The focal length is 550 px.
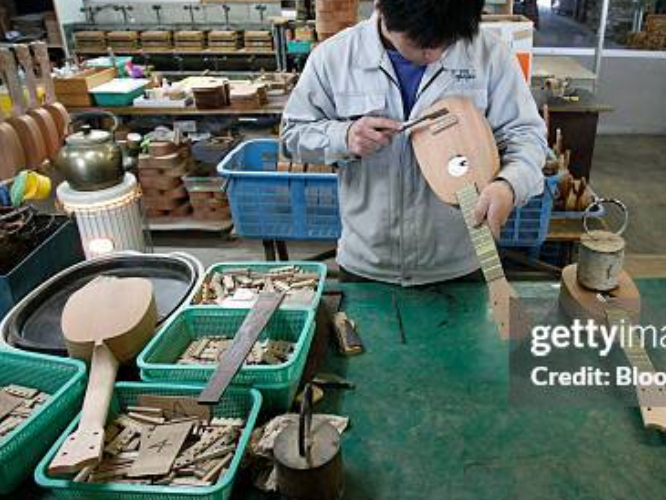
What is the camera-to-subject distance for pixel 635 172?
549cm

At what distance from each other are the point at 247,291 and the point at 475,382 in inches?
26.2

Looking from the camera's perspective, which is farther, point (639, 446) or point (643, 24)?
point (643, 24)

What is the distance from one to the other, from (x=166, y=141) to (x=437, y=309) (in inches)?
122

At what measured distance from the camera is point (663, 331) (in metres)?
1.51

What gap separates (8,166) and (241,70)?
334 centimetres

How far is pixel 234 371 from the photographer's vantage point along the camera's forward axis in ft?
3.84

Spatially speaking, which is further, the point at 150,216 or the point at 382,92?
the point at 150,216

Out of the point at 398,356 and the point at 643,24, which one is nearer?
the point at 398,356

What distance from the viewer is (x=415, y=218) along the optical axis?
67.2 inches

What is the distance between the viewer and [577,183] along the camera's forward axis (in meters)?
3.16

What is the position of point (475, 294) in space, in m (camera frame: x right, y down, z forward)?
(0.46, 0.14, 1.73)

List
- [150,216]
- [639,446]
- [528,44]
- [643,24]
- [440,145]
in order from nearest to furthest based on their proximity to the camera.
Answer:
[639,446] < [440,145] < [528,44] < [150,216] < [643,24]

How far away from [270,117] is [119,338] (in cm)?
346

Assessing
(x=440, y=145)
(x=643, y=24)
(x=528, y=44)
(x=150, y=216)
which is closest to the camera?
(x=440, y=145)

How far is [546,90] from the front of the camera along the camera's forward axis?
3.87 metres

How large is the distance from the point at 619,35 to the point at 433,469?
23.2ft

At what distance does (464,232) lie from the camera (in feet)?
5.69

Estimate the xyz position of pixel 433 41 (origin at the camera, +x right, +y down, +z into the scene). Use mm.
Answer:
(254, -525, 1349)

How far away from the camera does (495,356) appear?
1.46 metres

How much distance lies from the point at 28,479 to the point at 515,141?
140 centimetres

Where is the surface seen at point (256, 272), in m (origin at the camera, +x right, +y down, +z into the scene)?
(-0.22, 0.07, 1.70)

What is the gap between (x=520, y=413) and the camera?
4.17 ft
